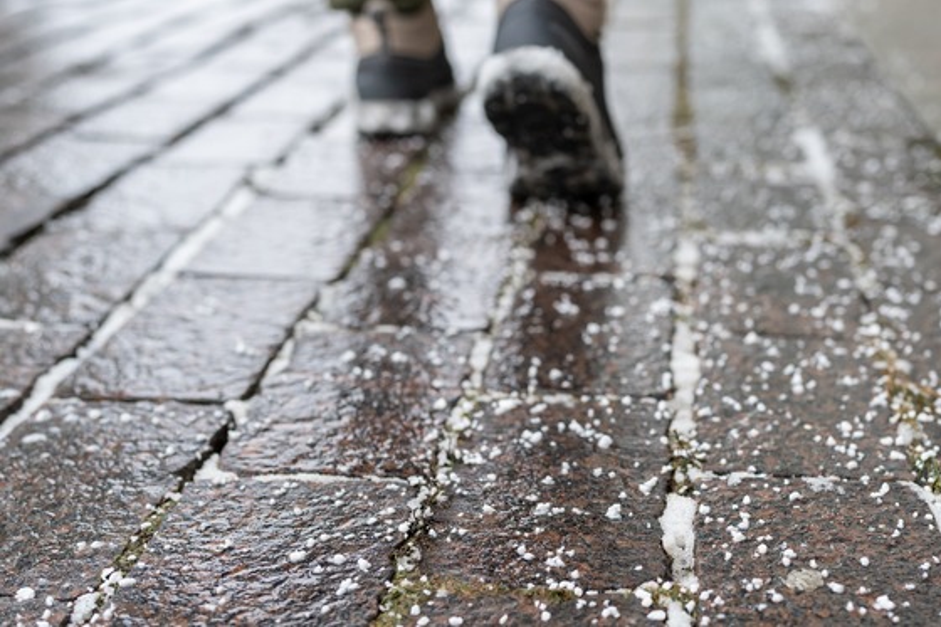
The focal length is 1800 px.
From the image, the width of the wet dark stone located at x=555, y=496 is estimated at twelve centimetres.
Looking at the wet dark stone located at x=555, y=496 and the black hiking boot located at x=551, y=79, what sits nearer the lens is the wet dark stone.
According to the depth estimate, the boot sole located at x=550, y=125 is one hundred fifty-three centimetres from the camera.
